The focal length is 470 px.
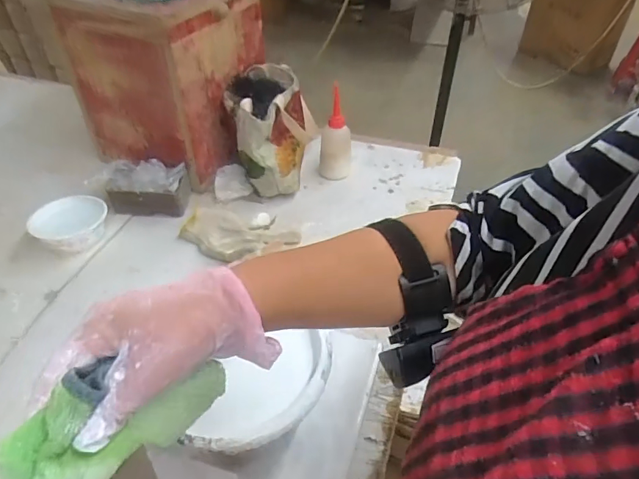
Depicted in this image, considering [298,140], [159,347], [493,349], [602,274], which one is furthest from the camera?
[298,140]

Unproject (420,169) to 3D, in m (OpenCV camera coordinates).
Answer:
(0.204, -0.140, 0.949)

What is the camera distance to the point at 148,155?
0.90 meters

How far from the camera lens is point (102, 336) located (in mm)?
266

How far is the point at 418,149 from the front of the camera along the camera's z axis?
100.1cm

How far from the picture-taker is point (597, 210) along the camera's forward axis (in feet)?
0.73

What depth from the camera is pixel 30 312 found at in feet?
2.25

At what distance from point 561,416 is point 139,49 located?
2.553 feet

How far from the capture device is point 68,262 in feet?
2.45

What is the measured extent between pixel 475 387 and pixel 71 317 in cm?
60.8

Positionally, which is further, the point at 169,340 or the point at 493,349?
the point at 169,340

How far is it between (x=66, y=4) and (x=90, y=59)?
82mm

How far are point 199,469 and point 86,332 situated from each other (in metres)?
0.11

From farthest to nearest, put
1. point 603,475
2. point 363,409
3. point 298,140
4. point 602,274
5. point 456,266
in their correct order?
point 298,140, point 363,409, point 456,266, point 602,274, point 603,475

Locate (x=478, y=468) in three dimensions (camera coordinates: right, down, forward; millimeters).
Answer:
(68, 98, 196)

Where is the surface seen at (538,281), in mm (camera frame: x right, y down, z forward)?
(113, 22, 238)

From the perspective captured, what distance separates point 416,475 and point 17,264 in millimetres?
730

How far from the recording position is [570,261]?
8.86 inches

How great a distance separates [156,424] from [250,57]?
76.6 centimetres

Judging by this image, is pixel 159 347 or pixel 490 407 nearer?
pixel 490 407

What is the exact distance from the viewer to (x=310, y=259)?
1.028 ft

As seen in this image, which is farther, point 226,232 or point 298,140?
point 298,140

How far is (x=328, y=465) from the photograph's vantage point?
530 mm
